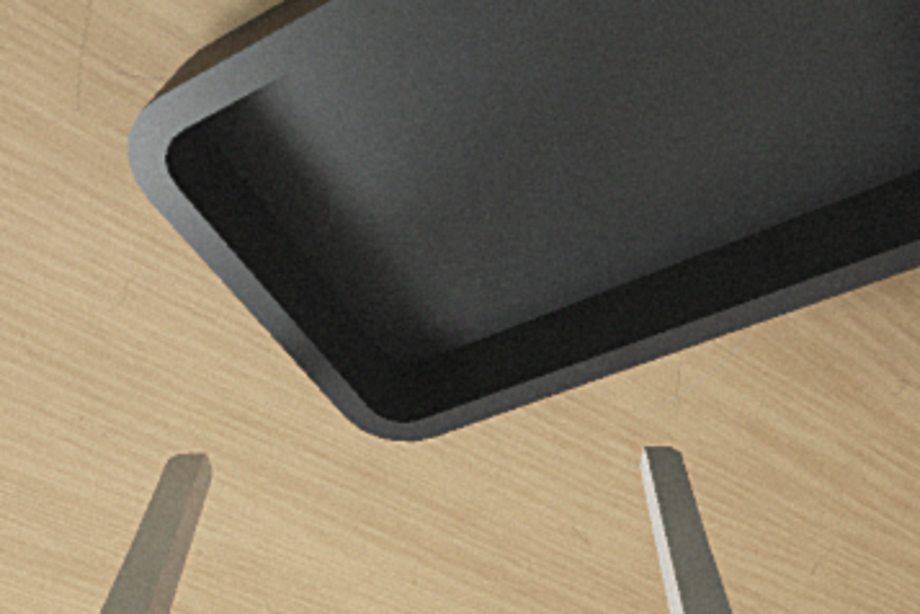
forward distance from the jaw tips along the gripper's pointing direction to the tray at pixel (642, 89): 1.1 in
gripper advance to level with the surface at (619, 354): 0.5 in
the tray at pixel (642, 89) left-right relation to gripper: Right
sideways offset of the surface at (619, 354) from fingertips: Right by 1.3 in
